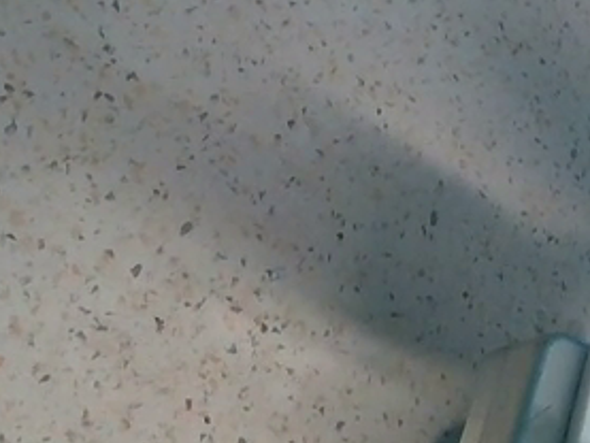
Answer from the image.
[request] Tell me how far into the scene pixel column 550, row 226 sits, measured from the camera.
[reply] around 321mm
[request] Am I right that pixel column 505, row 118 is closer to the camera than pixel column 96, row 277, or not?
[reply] no
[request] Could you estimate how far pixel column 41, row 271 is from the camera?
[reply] around 206mm
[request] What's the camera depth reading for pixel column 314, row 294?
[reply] around 253mm
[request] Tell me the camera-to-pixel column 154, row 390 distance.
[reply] around 220mm
